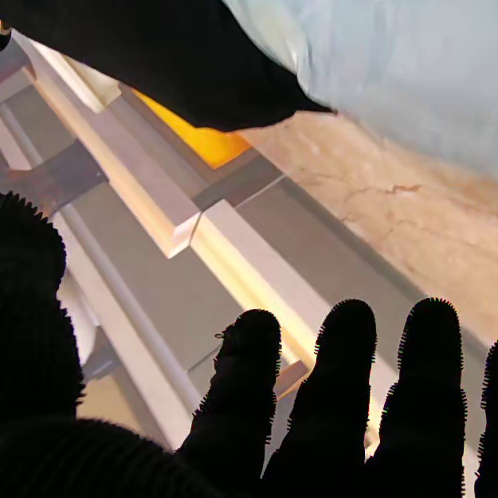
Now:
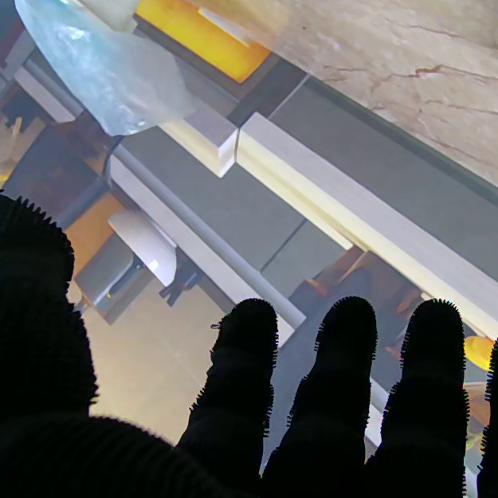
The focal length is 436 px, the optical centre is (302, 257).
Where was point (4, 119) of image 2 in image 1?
out of view
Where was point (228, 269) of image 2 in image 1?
[150, 362]
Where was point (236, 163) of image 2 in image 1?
[189, 247]
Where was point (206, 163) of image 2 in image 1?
[158, 241]
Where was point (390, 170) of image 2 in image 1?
[351, 285]
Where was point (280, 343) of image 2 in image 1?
hidden
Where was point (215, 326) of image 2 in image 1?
hidden
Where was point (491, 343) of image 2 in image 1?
out of view
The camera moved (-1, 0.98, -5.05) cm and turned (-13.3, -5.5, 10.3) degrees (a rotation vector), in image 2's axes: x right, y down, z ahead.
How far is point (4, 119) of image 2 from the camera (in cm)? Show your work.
Match in image 1: out of view, so can't triangulate
Estimated depth ≈ 75.8 cm
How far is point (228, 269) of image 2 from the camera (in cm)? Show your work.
Match in image 1: (150, 362)
Lens distortion: small
With the camera's turn undone = (150, 362) rotated by (13.3, 5.5, -10.3) degrees = (211, 278)
Parallax in x = 211 - 228 = -17 px
Pixels from centre = 211 - 302 = -91 px
Depth = (focal length · move right - pixels from centre · move ahead) / parallax = (436 · (-1) - (-91) · (-5.05)) / (-17) = (-436 - 459.55) / (-17) = -895.55 / (-17) = 52.7 cm
